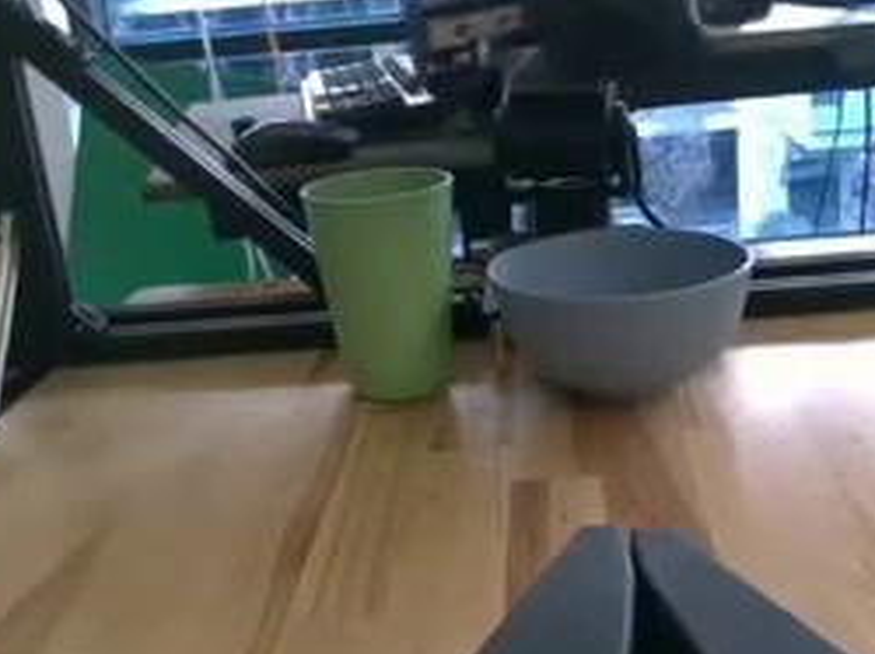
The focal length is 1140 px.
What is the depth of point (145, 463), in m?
0.612
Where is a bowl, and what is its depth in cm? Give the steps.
Position in the image: (617, 351)
Opposite edges: (502, 314), (740, 314)
Span in pixels = 740 − 502 = 238 px
Physical span ≈ 13.0 cm
Distance from the camera = focal length × physical span ÷ span in pixels = 1140 × 13.0 ÷ 238 = 62.3 cm
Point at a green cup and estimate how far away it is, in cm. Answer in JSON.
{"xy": [383, 204], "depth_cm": 62.2}
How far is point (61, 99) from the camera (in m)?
0.772
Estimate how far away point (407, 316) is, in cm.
64.7
